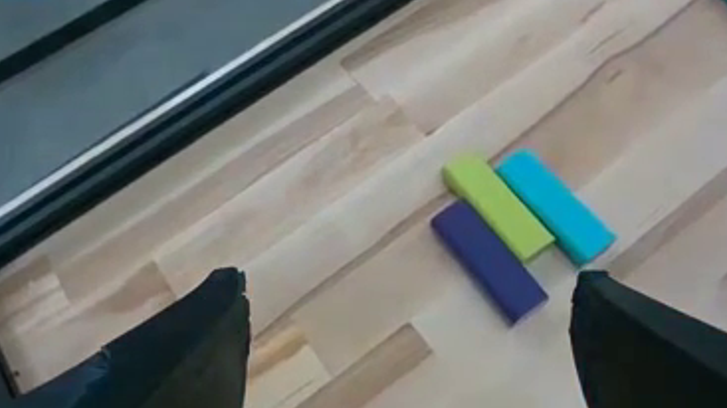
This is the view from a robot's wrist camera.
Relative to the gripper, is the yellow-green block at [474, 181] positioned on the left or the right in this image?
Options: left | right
right
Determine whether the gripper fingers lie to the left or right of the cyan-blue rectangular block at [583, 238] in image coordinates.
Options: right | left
left
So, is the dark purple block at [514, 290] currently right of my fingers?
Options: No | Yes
Yes
